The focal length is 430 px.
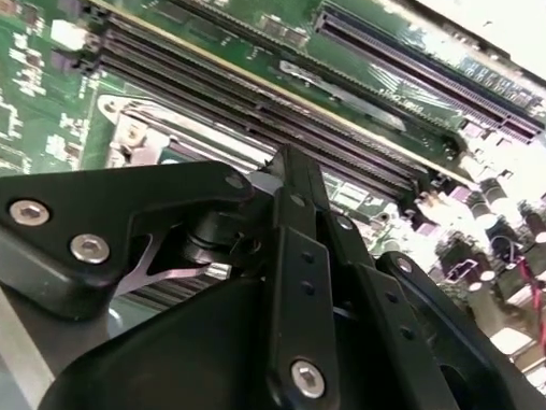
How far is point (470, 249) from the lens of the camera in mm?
195

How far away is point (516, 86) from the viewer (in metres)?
0.152

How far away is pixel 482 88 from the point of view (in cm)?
14.8

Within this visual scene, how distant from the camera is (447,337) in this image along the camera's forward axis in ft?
0.345

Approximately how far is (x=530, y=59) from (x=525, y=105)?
89mm

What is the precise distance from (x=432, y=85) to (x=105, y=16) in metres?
0.114

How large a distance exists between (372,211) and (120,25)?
12.7 centimetres

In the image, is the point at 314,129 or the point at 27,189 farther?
the point at 314,129

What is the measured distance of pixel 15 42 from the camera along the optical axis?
0.156m

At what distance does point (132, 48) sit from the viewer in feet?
0.494

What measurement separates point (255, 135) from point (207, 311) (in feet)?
0.334

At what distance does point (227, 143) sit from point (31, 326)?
0.117 metres

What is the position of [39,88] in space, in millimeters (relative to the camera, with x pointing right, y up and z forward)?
(-94, 47, 167)

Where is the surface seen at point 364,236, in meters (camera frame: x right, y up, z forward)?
(0.043, -0.014, 0.199)

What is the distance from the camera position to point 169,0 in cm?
13.9

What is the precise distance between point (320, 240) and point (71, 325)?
0.228ft

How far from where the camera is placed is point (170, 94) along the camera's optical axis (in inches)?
6.31

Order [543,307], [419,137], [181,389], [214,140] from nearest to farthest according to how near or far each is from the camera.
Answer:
[181,389] < [419,137] < [214,140] < [543,307]

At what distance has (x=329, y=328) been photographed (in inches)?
3.05

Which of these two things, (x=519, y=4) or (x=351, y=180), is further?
(x=351, y=180)

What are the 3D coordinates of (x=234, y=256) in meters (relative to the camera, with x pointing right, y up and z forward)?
(-0.010, -0.014, 0.113)

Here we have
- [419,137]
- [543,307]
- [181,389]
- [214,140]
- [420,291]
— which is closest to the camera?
[181,389]

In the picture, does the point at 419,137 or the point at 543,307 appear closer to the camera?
the point at 419,137
